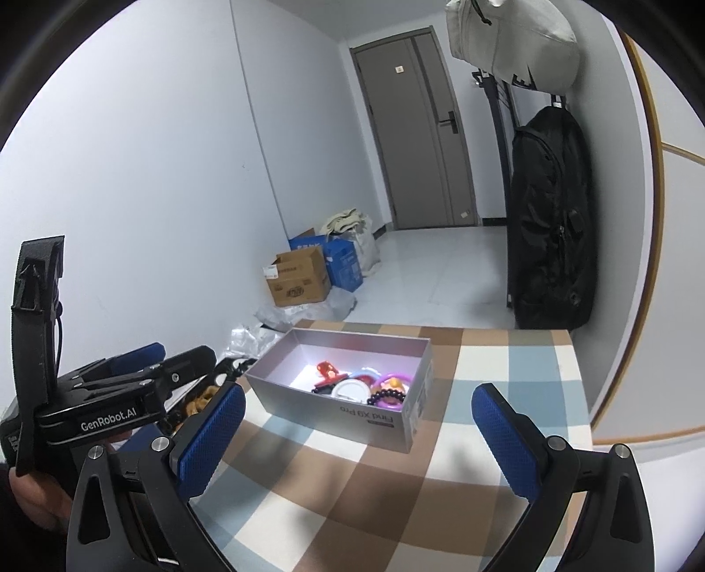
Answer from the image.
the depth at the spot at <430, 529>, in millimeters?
It's about 146 mm away.
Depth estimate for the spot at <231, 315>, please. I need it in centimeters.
Roughly 114.2 cm.
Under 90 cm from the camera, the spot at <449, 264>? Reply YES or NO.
NO.
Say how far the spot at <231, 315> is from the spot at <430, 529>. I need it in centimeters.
My estimate is 118.9 cm.
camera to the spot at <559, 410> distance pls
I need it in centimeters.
19.9 cm from the camera.
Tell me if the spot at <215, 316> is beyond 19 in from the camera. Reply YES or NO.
YES.
